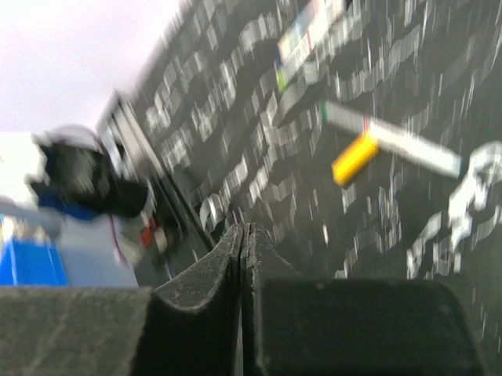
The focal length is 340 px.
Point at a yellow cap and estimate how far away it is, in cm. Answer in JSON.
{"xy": [358, 154], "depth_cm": 26.7}
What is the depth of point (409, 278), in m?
0.226
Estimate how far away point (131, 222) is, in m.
0.465
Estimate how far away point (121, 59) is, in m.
0.626
